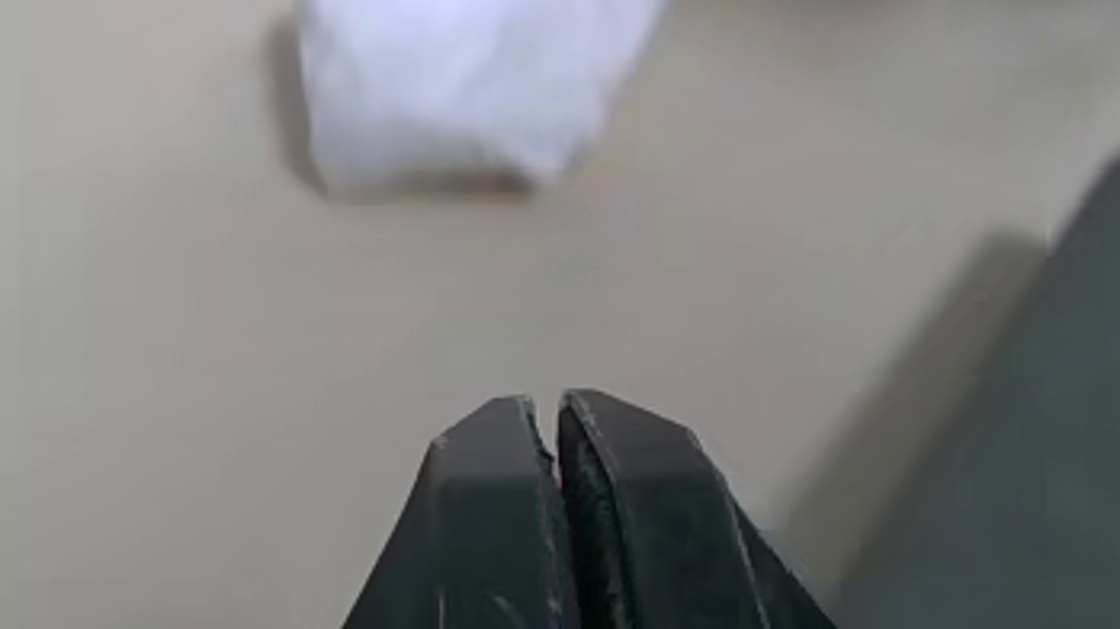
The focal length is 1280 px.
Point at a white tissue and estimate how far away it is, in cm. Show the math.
Pixel: (447, 68)
Edge pixels: (303, 57), (643, 44)
Apparent span = √((643 − 303)² + (57 − 44)²) = 340 px
Physical span ≈ 7.2 cm
Depth = focal length × physical span ÷ apparent span = 1280 × 7.2 ÷ 340 = 27.1 cm
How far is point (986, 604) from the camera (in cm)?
14.8
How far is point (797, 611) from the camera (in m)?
0.071
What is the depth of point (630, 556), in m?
0.071
